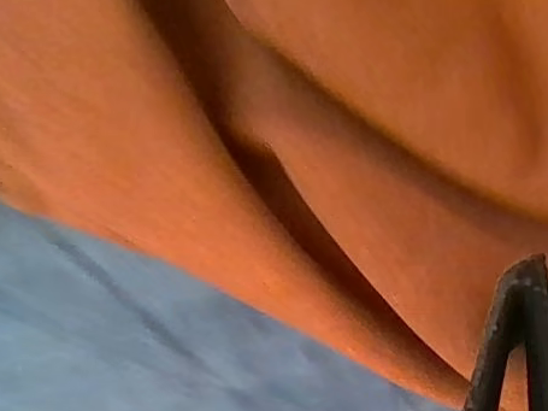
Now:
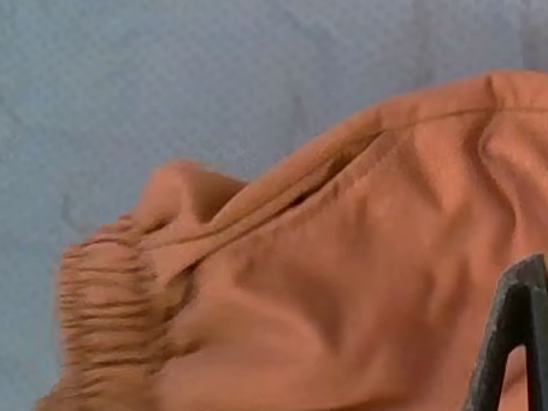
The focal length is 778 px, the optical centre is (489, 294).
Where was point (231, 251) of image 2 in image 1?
out of view
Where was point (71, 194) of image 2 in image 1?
out of view
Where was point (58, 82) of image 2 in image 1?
out of view
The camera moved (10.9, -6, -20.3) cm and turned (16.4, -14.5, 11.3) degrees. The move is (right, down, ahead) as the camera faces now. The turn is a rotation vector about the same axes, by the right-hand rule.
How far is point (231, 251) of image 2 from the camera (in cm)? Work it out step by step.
Match in image 1: out of view, so can't triangulate
Depth: about 28.6 cm
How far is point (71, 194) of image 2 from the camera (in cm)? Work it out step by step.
Match in image 1: out of view, so can't triangulate
Depth: about 41.5 cm
